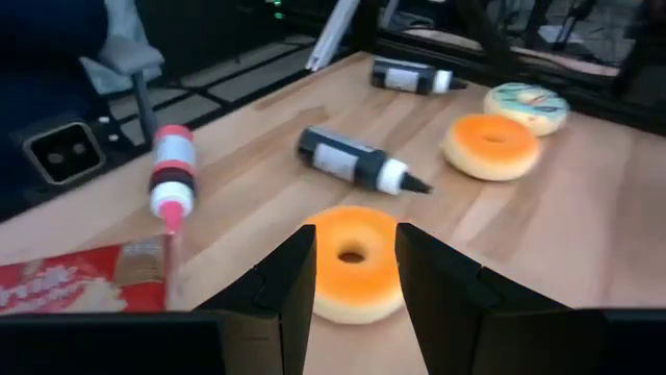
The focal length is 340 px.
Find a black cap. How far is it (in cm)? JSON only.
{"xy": [412, 183], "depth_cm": 26.7}
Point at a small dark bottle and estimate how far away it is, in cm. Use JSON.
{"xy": [336, 155], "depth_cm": 28.1}
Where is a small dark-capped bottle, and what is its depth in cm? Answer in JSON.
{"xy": [403, 76], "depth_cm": 41.2}
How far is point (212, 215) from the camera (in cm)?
26.6
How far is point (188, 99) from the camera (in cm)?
196.9
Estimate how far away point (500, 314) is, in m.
0.055
